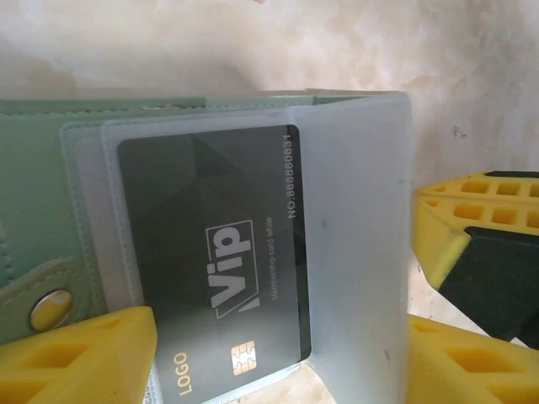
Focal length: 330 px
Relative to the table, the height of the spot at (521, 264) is 56 mm.
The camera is 100 mm above the table.
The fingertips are 27 mm off the table.
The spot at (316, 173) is 24 mm above the table.
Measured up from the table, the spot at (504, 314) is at 49 mm.
